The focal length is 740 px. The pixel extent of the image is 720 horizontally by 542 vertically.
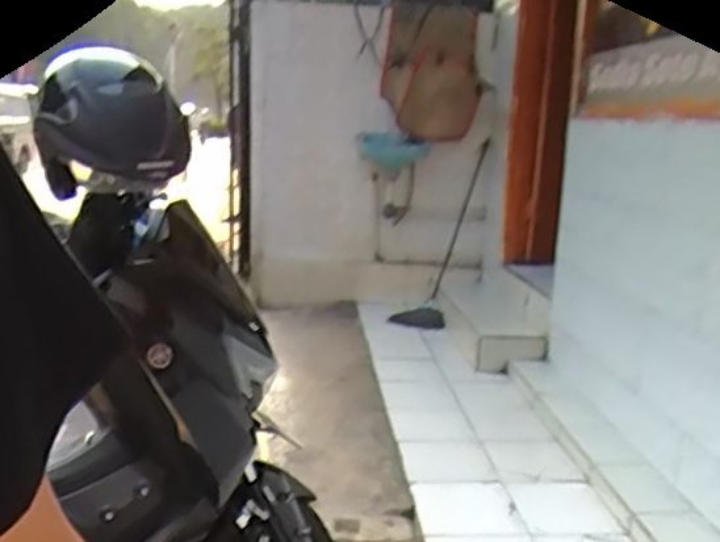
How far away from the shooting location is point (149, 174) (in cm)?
124.0

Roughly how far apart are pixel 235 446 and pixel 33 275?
1.241m

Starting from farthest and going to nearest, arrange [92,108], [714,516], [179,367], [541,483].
[541,483] → [714,516] → [179,367] → [92,108]

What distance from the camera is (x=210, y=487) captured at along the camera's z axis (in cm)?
144.8

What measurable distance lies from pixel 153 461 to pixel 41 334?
1252 millimetres

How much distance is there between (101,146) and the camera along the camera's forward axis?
4.125 ft

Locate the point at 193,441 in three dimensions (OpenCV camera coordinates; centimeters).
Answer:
(-32.7, 33.5, 145.7)

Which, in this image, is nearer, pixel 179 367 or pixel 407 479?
pixel 179 367

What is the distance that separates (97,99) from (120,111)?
4.1 centimetres

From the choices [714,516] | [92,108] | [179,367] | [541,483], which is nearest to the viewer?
[92,108]

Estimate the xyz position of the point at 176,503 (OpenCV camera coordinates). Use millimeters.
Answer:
(-365, 462, 1472)

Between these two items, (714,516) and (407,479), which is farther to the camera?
(407,479)

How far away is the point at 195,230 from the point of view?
5.418ft

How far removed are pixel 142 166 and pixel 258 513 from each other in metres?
0.835

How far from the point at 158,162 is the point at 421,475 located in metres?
1.532

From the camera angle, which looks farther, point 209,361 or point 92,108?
point 209,361

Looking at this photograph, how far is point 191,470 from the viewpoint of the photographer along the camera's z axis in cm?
147.5

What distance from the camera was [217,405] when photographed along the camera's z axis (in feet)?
4.927

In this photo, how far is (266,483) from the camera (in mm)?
1676

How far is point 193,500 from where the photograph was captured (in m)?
1.465

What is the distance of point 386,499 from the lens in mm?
2229

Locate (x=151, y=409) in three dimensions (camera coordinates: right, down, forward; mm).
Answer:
(-423, 281, 1501)

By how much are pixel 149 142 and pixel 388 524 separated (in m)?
1.295
